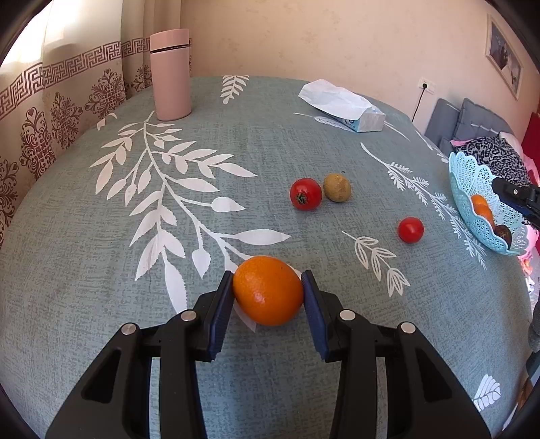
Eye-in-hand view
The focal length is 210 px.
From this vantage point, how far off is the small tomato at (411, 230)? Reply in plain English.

Along the camera's viewing axis, the small tomato at (411, 230) is 16.0 centimeters out.

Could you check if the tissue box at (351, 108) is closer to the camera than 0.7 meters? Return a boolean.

true

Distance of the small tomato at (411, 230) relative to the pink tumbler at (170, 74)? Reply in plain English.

The small tomato at (411, 230) lies at a distance from the pink tumbler at (170, 74) of about 37.7 centimeters.

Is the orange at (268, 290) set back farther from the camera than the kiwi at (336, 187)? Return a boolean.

false

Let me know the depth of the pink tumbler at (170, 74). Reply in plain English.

From where the picture was taken, the pink tumbler at (170, 74) is about 23.6 centimeters away.

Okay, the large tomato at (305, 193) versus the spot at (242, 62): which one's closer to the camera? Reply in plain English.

Of the large tomato at (305, 193) and the spot at (242, 62), the lower depth value goes to the large tomato at (305, 193).

